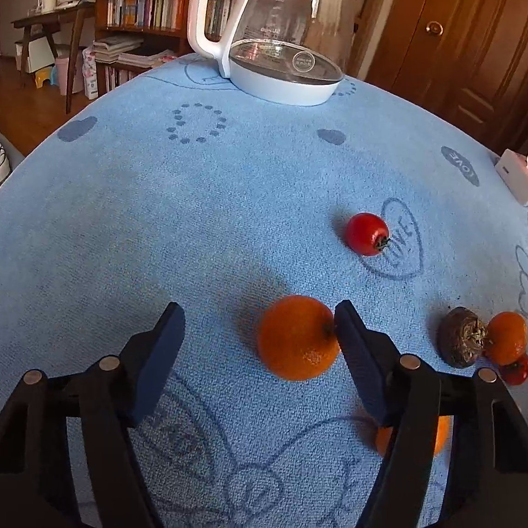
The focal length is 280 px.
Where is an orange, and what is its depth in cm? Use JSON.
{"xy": [297, 338], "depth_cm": 11.0}
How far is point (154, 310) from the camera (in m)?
0.13
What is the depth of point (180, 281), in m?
0.15
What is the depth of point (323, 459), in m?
0.10
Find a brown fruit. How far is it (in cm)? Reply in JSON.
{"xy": [460, 341], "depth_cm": 13.5}
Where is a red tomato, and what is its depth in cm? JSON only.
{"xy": [367, 233], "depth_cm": 17.3}
